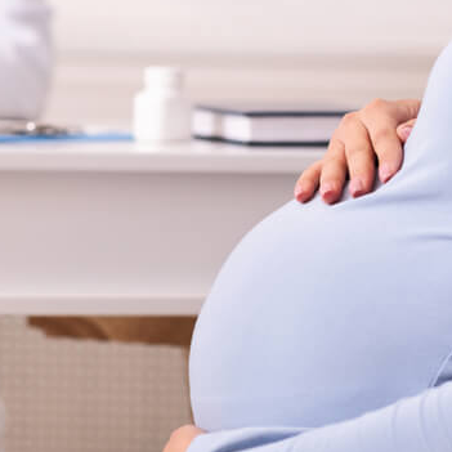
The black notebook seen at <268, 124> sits 5.4 ft from the camera.
